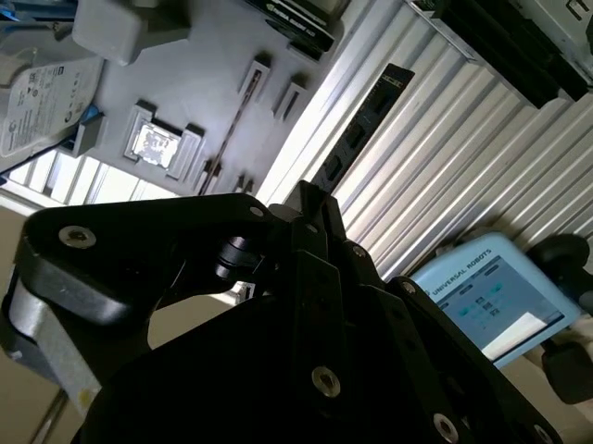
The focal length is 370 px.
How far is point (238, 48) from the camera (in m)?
0.311
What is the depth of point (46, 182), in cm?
36.8
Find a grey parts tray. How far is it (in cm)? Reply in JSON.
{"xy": [186, 87], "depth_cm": 32.4}
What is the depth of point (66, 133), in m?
0.301
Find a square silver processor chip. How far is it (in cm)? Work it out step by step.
Location: (155, 143)
Edge pixels: (136, 136), (174, 155)
Span in pixels = sqrt((174 - 136)**2 + (155 - 136)**2) = 42 px
Actual span ~ 3.7 cm
Depth = focal length * actual span / span in pixels = 370 * 3.7 / 42 = 32.6 cm
